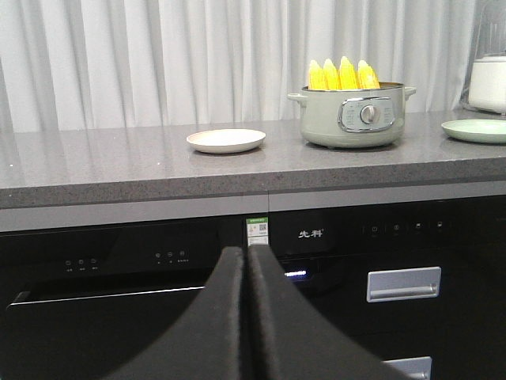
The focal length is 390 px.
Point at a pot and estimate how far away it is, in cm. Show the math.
Position in the image: (337, 118)
Opposite edges: (300, 119), (404, 112)
Span in the image = √((404 - 300)² + (119 - 112)²) = 104 px
Physical span ≈ 23.0 cm
Distance from the camera = focal length · physical span / span in the image = 390 · 23.0 / 104 = 86.2 cm
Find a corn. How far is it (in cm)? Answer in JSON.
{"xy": [368, 79], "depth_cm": 93.5}
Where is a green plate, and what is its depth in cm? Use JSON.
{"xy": [492, 136], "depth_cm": 85.4}
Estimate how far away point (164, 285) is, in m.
0.799
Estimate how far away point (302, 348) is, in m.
0.064
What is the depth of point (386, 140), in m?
0.875
